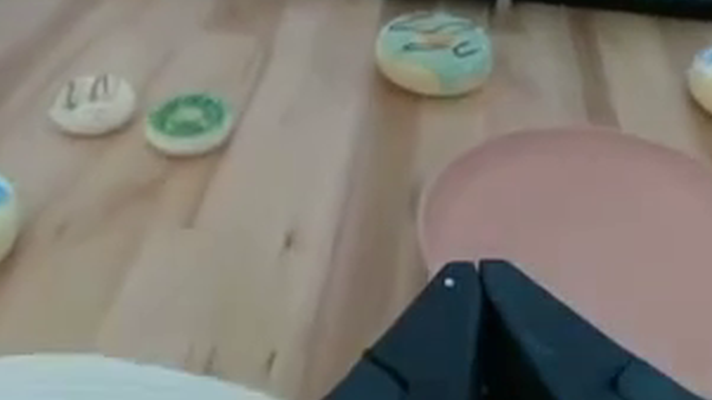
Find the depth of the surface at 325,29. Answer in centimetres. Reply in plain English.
The z-distance from the camera to the surface at 325,29 is 58.8 cm.
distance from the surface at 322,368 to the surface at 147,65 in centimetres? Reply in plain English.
The distance of the surface at 322,368 from the surface at 147,65 is about 28.7 cm.
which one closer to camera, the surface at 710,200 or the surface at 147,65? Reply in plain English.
In this photo, of the surface at 710,200 and the surface at 147,65, the one closer to the camera is the surface at 710,200.
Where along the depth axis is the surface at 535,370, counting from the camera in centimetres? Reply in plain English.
The depth of the surface at 535,370 is 7.3 cm.
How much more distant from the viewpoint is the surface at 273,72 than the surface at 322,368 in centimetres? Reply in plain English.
The depth of the surface at 273,72 exceeds that of the surface at 322,368 by 19.4 cm.
